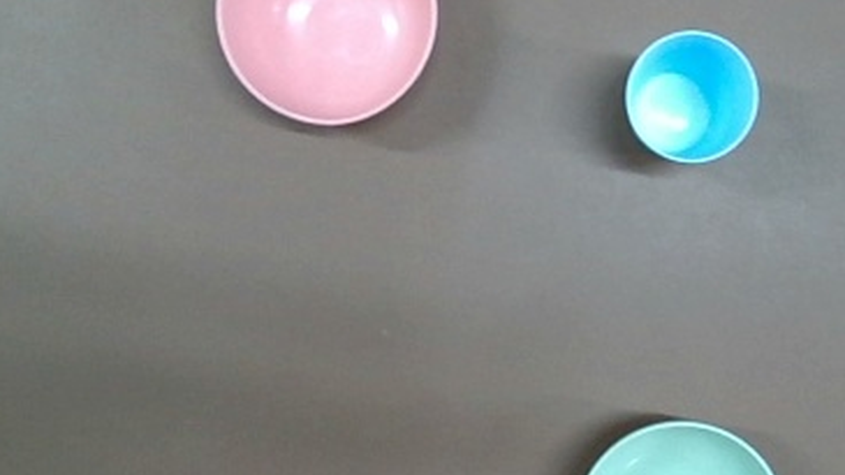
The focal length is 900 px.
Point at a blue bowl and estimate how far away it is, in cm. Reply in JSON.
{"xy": [691, 86], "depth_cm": 58.8}
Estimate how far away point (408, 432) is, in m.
0.618
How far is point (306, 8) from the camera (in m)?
0.582
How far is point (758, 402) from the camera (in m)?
0.618
